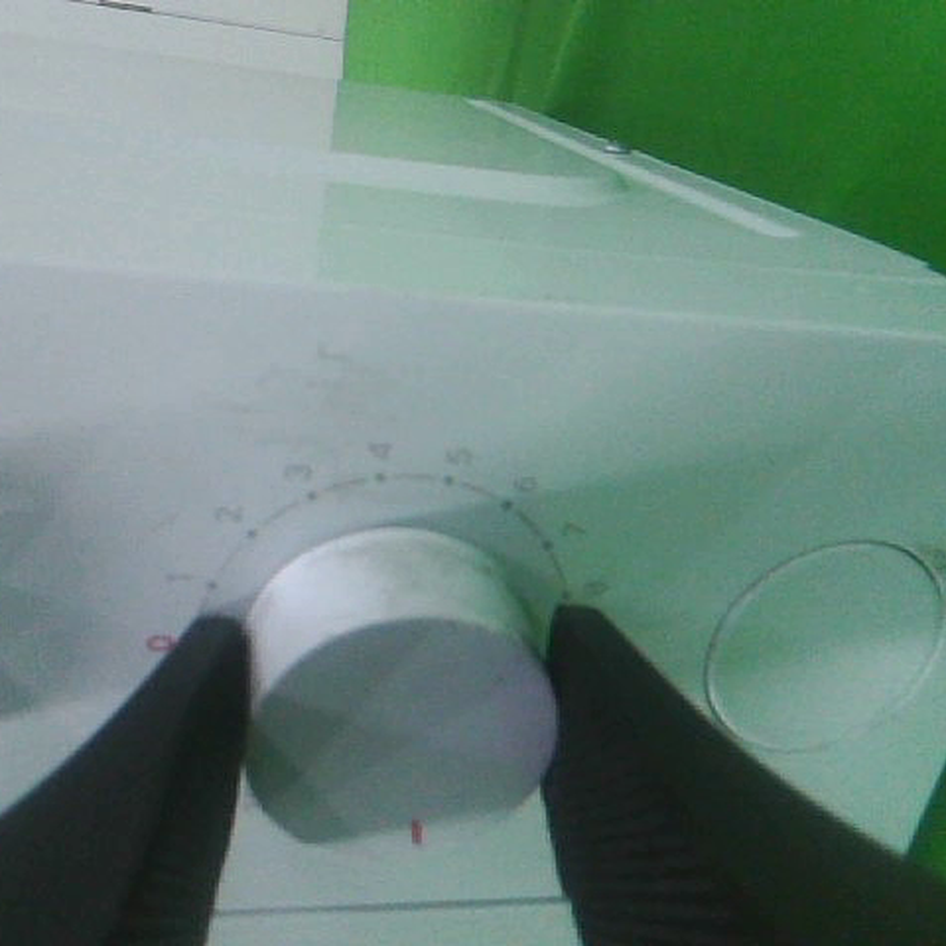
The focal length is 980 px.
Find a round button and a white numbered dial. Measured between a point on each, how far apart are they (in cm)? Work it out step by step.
Round button: at (824, 639), depth ≈ 13.4 cm
White numbered dial: at (401, 690), depth ≈ 10.8 cm
Gap in the image plane ≈ 5.8 cm
Depth gap = 13.4 - 10.8 = 2.6 cm
Straight-line distance = √(gap in the image plane² + depth gap²) = √(5.8² + 2.6²) = 6.4 cm
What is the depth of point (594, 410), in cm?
11.4
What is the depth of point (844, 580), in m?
0.130
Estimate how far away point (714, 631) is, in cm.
13.0
